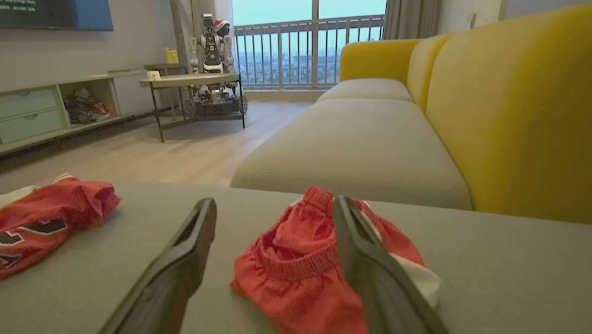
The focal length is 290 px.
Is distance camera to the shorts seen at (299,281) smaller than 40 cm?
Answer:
Yes
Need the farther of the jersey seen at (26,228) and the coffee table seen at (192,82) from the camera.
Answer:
The coffee table
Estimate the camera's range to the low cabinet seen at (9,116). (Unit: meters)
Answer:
1.662 m
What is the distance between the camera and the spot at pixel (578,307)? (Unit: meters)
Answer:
0.274 m
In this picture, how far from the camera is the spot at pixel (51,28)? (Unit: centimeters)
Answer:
214.8 cm
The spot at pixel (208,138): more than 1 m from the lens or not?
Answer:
Yes
